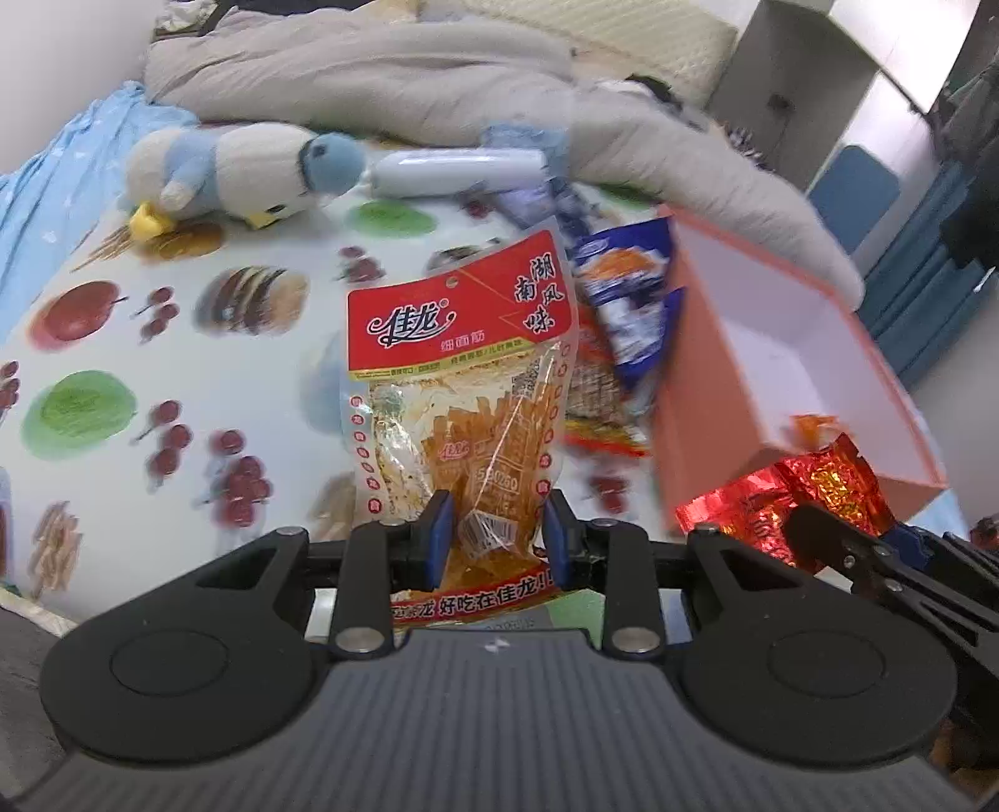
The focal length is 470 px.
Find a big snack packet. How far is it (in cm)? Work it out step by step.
Position in the image: (459, 359)
Edges: (344, 424), (561, 424)
Size in the image = 561 − 344 = 217 px
Real size ≈ 8.3 cm
Depth = focal length × real size ÷ size in the image = 470 × 8.3 ÷ 217 = 18.0 cm
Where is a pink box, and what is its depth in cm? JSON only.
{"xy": [768, 348], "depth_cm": 57.6}
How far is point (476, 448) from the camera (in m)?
0.164
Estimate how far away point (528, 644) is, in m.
0.060
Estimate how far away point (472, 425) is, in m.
0.169
